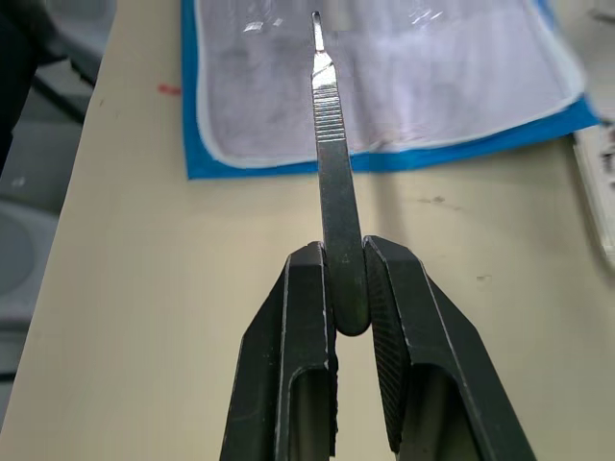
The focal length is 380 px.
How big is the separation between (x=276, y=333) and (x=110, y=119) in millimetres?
151

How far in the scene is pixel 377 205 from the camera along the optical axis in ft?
0.58

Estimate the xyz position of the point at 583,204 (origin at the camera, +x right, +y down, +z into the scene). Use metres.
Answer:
(0.143, -0.012, 0.193)

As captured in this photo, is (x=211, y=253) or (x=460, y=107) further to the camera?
(x=460, y=107)

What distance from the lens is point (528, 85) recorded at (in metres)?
0.18

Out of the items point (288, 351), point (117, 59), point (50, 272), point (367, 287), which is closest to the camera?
point (288, 351)

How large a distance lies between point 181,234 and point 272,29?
11.4cm

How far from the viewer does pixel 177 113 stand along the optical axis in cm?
17.6

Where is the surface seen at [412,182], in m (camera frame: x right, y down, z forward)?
(0.051, -0.021, 0.183)

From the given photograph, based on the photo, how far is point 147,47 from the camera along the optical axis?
184mm

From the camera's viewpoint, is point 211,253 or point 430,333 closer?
point 430,333

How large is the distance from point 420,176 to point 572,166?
87mm

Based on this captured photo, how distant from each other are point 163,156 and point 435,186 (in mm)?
128

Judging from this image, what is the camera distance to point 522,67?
0.19m

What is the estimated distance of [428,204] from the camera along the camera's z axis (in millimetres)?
182

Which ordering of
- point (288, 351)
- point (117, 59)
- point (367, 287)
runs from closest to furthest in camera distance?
point (288, 351)
point (367, 287)
point (117, 59)

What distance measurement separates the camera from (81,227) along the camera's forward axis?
157 mm

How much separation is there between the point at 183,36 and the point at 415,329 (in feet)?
0.60

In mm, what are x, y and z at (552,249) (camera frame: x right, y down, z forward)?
(121, 11, 184)

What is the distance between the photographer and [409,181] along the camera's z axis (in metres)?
0.18

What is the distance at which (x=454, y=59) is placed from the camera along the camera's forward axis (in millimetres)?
199

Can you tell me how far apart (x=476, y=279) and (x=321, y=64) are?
0.385ft
